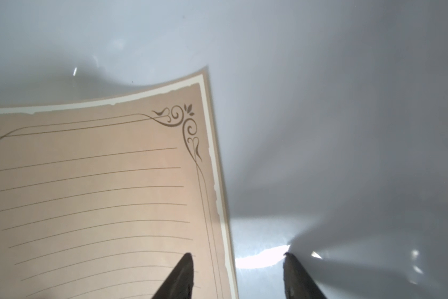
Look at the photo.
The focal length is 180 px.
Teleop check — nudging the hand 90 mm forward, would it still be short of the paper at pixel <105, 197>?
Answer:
no
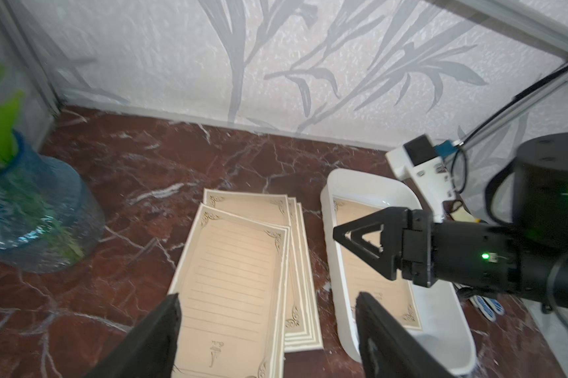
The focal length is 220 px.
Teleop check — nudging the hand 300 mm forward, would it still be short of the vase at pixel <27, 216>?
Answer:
no
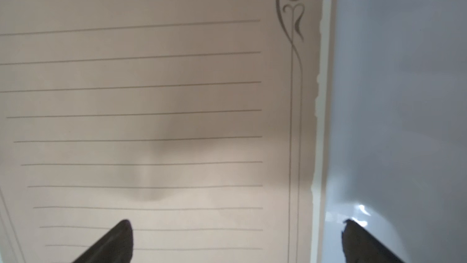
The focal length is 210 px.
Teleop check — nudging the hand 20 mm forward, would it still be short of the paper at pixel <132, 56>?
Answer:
yes
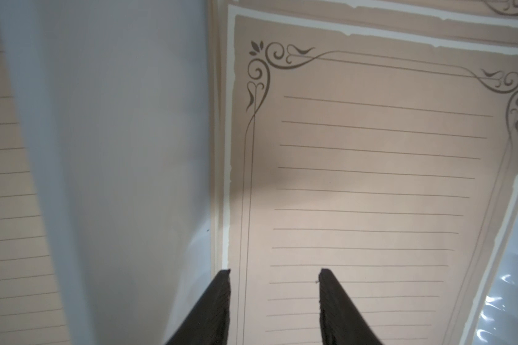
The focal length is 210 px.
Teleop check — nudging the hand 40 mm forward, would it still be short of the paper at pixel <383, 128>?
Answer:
yes
